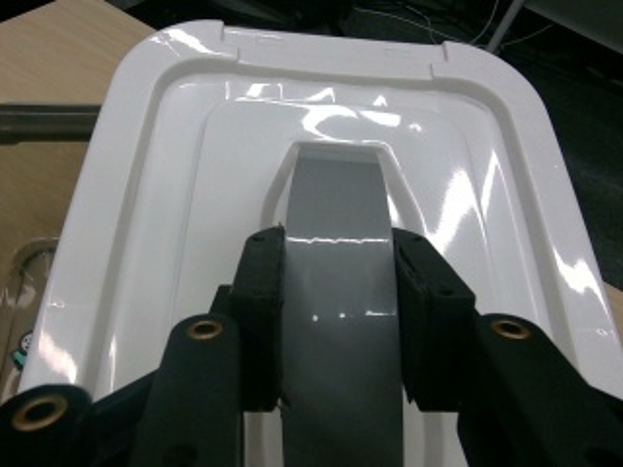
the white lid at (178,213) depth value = 12 cm
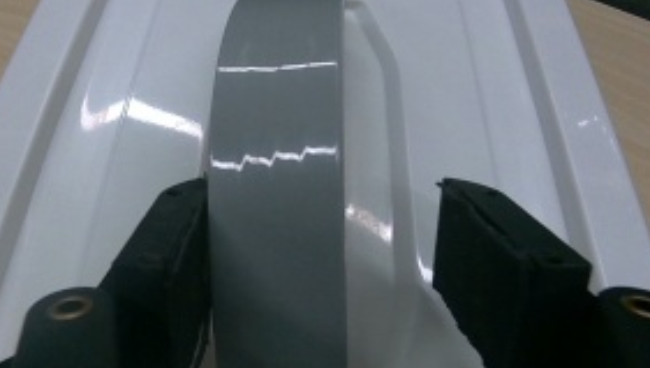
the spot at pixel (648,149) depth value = 32 cm
